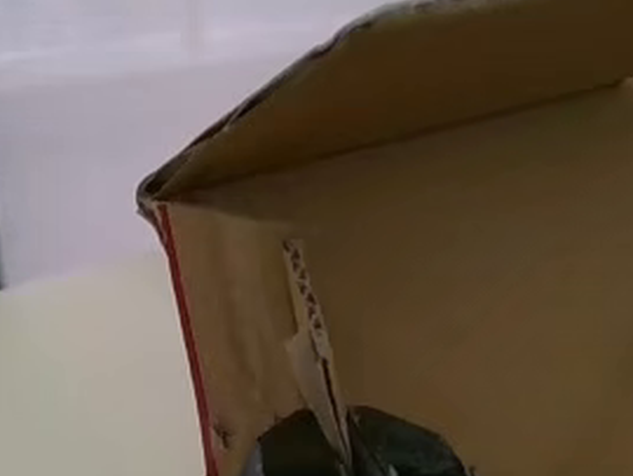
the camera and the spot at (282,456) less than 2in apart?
no
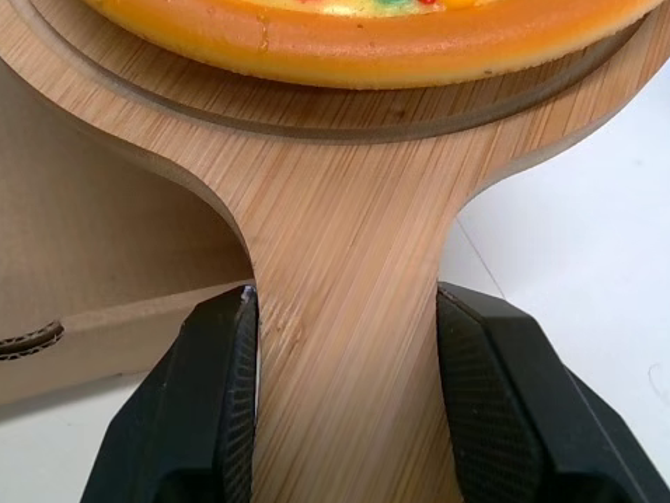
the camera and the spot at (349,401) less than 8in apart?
yes
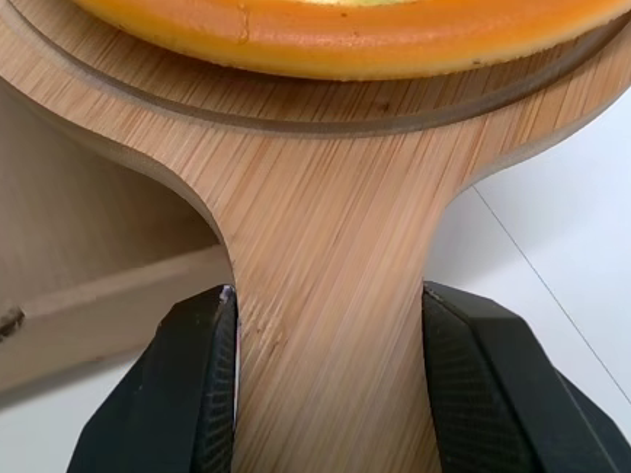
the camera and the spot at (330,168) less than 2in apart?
no
